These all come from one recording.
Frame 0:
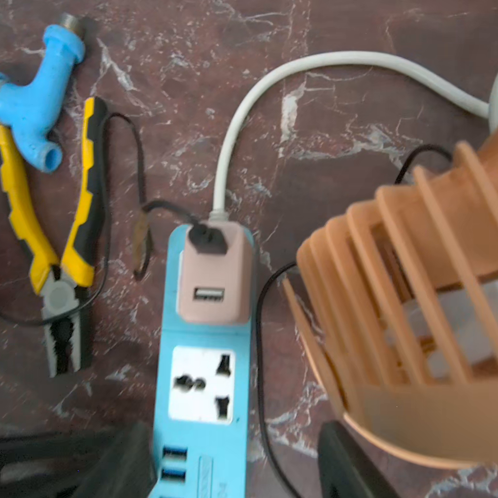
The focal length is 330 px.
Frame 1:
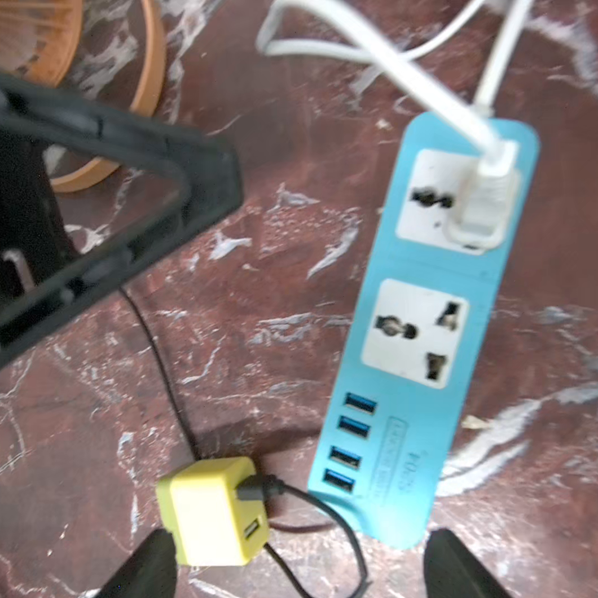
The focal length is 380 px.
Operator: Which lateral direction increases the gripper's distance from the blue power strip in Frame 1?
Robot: left
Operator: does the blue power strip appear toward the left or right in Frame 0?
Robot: left
